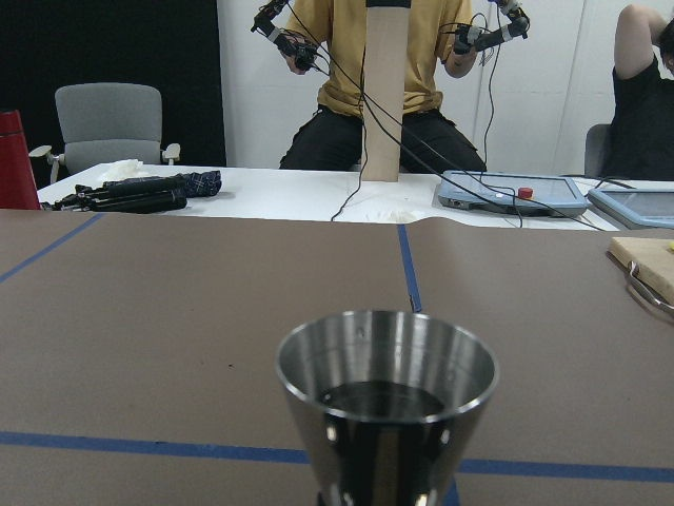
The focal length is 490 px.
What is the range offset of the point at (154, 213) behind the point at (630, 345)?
57.8 cm

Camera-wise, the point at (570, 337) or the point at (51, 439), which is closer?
the point at (51, 439)

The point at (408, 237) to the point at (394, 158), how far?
64.6 cm

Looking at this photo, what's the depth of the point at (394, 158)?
120.3 cm

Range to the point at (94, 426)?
30.1 cm

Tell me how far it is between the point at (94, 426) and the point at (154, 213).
72.8 cm

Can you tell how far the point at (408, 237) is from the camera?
59.6 cm

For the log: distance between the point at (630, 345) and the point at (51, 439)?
41.9 cm

